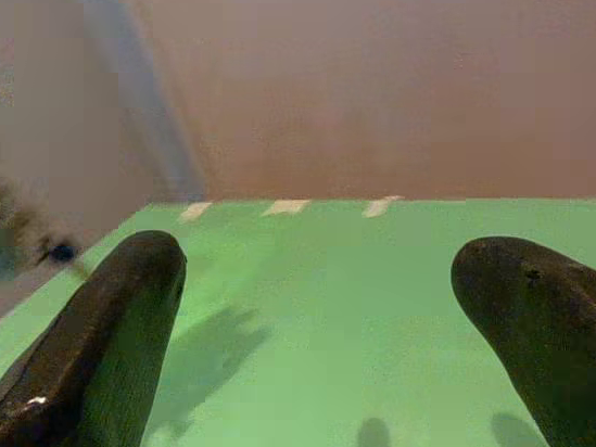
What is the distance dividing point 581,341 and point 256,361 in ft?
0.830

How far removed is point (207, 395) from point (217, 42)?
0.754m

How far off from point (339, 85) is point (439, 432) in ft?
2.364

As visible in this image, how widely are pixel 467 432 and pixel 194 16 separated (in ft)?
2.800

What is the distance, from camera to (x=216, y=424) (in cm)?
26.1

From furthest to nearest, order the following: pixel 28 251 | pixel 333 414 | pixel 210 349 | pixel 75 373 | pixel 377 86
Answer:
pixel 377 86, pixel 210 349, pixel 333 414, pixel 28 251, pixel 75 373

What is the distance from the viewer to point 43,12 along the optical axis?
2.686 feet

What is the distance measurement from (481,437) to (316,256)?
19.9 centimetres

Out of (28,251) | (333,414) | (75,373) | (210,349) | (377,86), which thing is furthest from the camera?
(377,86)

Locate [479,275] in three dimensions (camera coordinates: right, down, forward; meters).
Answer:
(0.038, 0.011, 0.092)

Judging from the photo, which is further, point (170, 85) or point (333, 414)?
point (170, 85)

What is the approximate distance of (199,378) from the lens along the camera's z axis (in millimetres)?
294

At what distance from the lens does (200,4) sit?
2.726 ft

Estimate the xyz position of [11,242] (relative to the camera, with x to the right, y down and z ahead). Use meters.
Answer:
(-0.137, 0.009, 0.204)

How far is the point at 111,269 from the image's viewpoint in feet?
0.253

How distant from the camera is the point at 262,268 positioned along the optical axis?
1.276 ft

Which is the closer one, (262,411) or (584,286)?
(584,286)

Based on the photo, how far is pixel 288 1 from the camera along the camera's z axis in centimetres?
79.6

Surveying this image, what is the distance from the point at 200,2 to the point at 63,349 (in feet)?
2.955

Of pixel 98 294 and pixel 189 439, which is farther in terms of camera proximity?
pixel 189 439

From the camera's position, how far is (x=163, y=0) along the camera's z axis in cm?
84.4

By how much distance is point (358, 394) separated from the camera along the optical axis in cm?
26.0

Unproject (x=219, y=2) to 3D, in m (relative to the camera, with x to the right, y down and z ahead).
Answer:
(-0.149, -0.419, 0.821)
